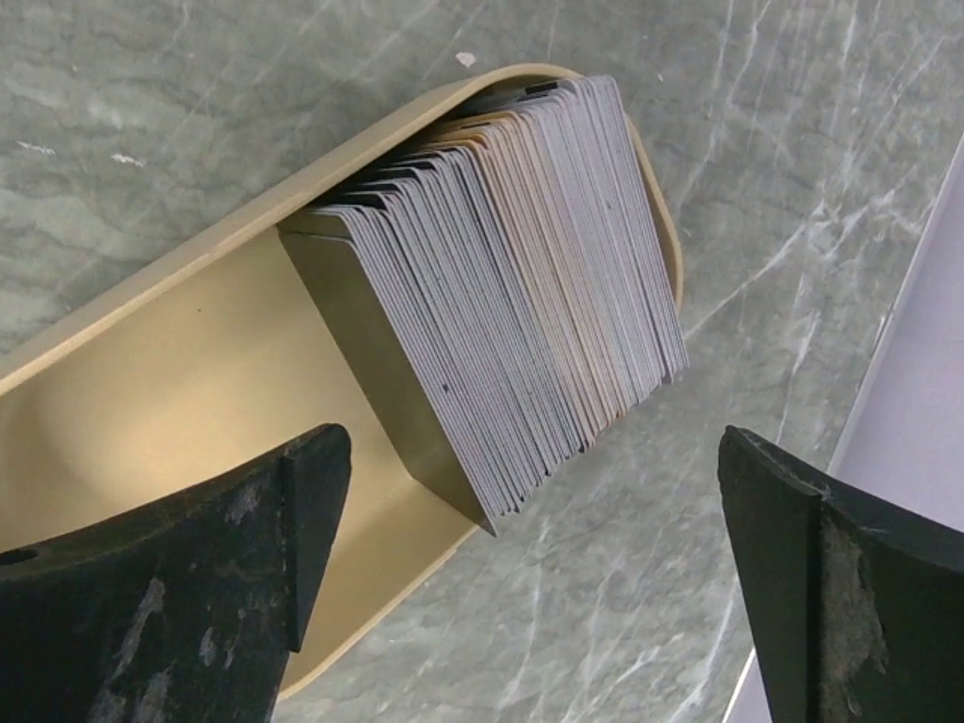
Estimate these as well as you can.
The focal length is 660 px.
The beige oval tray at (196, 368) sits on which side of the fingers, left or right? Left.
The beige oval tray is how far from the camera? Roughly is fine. 0.18 meters.
